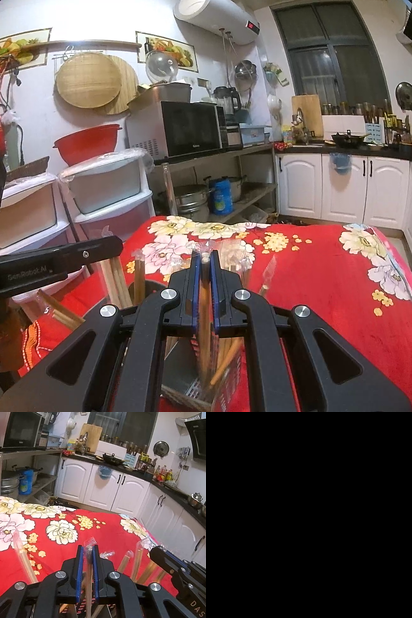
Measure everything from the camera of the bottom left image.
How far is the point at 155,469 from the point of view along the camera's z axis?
205.5 centimetres

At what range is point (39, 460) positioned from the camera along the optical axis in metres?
1.502

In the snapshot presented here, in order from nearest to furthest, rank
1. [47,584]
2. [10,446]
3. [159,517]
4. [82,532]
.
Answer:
[47,584] < [82,532] < [10,446] < [159,517]

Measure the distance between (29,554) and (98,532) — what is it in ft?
0.853

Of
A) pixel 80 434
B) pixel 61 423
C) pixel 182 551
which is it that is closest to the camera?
pixel 182 551

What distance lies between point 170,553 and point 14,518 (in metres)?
0.450

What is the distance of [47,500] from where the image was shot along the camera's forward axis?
130.5 cm

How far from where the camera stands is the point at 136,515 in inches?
77.33

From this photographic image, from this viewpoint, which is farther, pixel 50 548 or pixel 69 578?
pixel 50 548

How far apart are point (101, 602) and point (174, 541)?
1161mm

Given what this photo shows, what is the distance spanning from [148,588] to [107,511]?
73.35 inches

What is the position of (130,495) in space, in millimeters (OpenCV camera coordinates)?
(392, -269, 1807)

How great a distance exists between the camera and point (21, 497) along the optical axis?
0.849m

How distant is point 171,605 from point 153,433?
8.258 ft

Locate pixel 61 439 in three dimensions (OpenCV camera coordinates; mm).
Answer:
(-507, -975, 1424)

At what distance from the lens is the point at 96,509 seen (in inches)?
75.24

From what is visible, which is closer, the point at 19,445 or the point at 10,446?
the point at 10,446

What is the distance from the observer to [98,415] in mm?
1867

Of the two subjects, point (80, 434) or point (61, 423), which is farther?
point (80, 434)

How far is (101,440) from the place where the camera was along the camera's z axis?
6.445ft

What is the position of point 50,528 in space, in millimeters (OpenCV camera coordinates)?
(-170, 43, 409)

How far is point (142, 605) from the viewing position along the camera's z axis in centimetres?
6.5

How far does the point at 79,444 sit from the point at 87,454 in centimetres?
25.6
